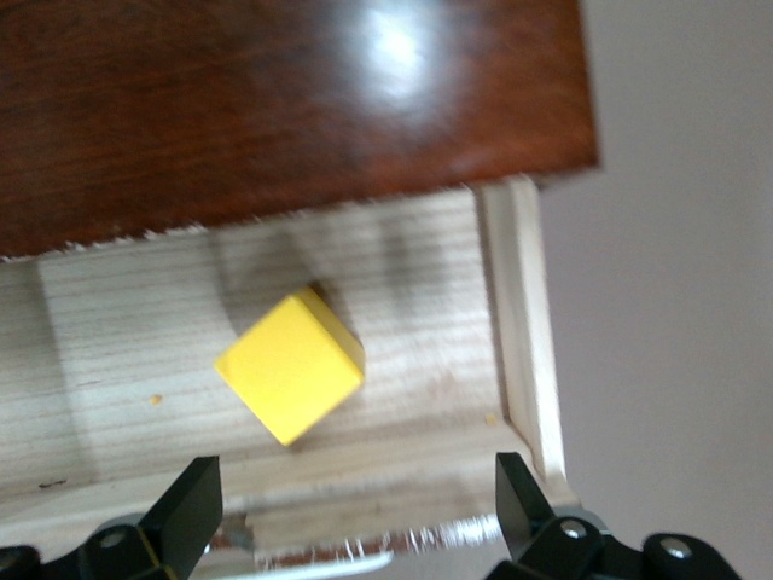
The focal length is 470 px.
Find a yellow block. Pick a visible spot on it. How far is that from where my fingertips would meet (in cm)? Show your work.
Where the fingertips would meet: at (358, 462), depth ≈ 16.4 cm
Yellow block: at (296, 363), depth ≈ 20.5 cm
Ahead = object depth − fingertip depth = 20.5 − 16.4 = 4.1 cm
Right of the fingertips ≈ -3.0 cm
Down from the fingertips ≈ -2.9 cm
Distance = √(ahead² + right² + down²) = √(4.1² + (-3.0)² + (-2.9)²) = 5.8 cm
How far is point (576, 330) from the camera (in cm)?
37.6
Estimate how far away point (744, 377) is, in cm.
38.3
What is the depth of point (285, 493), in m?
0.23
